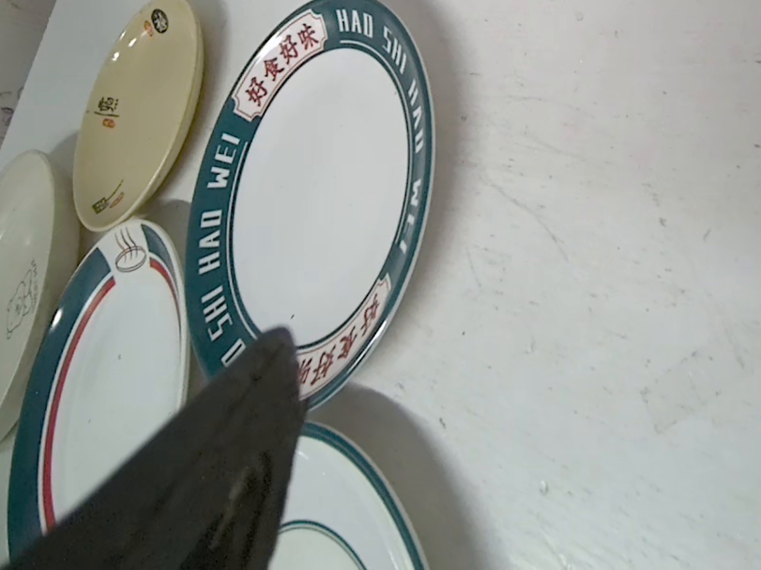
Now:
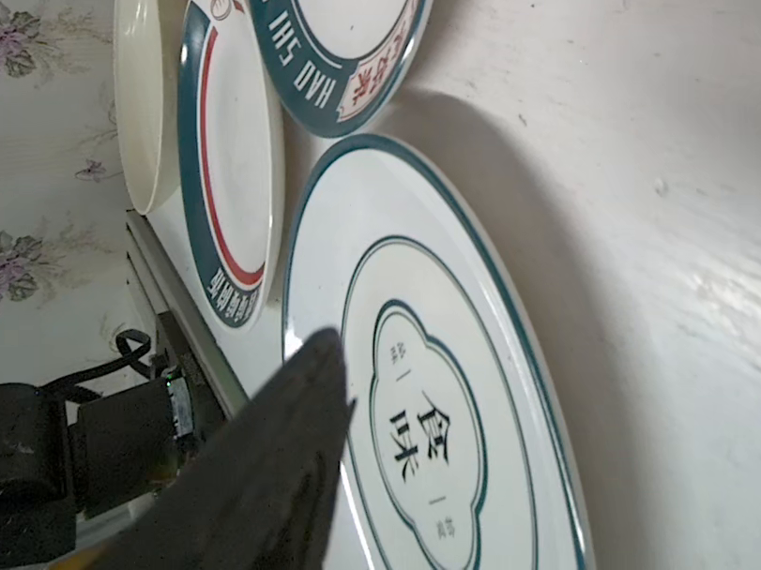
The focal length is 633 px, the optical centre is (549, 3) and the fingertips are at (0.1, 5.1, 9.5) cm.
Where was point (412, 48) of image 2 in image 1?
[368, 351]
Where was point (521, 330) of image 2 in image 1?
out of view
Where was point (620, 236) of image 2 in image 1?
[511, 527]
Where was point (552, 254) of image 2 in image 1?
[453, 541]
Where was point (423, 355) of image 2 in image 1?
out of view
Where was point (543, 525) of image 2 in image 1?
out of view
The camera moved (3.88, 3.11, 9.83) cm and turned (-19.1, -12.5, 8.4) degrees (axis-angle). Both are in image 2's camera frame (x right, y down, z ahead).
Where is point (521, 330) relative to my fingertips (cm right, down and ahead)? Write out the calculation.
Match in image 1: out of view, so can't triangulate
Depth ~ 14.4 cm
Right of the camera ~ -0.6 cm
Down from the camera ~ 7.0 cm
Offset = (right, down, depth) - fingertips = (-0.6, 7.0, 14.4) - (0.1, 5.1, 9.5) = (-0.7, 1.9, 4.9) cm
Is that point where the fingertips would close? no
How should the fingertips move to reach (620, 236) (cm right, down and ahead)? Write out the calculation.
Match in image 1: (511, 527)
Lens distortion: small, but non-square pixels can throw off triangulation
Depth ~ 14.6 cm
Right of the camera ~ 1.6 cm
Down from the camera ~ 5.0 cm
Offset = (right, down, depth) - fingertips = (1.6, 5.0, 14.6) - (0.1, 5.1, 9.5) = (1.5, -0.1, 5.1) cm
Is that point where the fingertips would close? no
